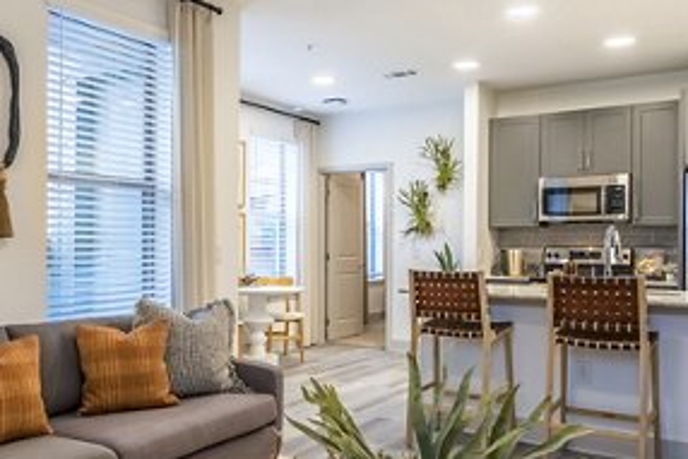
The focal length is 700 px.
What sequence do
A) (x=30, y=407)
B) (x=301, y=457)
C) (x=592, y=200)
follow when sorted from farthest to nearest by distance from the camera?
(x=592, y=200) → (x=301, y=457) → (x=30, y=407)

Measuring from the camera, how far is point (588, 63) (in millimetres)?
6237

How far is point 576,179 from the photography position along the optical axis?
652cm

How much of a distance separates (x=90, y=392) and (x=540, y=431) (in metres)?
2.68

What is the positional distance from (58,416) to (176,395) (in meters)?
0.53

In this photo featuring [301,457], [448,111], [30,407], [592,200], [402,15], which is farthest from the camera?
[448,111]

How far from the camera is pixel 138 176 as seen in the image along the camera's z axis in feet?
12.9

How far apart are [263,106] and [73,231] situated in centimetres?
411

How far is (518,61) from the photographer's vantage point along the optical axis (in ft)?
20.1

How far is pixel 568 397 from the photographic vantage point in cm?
416

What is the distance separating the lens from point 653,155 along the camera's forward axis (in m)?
6.24

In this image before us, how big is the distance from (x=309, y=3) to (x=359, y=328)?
5.17m

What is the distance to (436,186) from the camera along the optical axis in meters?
7.48

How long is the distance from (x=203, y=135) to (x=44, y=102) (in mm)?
1032

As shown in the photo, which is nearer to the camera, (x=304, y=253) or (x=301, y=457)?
(x=301, y=457)

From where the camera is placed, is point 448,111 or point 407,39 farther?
point 448,111

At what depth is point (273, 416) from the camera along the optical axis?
327 centimetres

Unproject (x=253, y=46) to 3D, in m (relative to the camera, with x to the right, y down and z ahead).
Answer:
(-0.73, -1.42, 5.50)

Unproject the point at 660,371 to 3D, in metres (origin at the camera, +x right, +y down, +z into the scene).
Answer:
(1.68, 0.78, 3.96)

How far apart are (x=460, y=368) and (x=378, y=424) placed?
0.66 m

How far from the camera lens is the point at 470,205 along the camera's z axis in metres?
6.93

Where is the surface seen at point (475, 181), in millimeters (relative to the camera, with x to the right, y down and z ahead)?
(1207, -441, 6880)

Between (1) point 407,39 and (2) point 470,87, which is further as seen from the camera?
(2) point 470,87
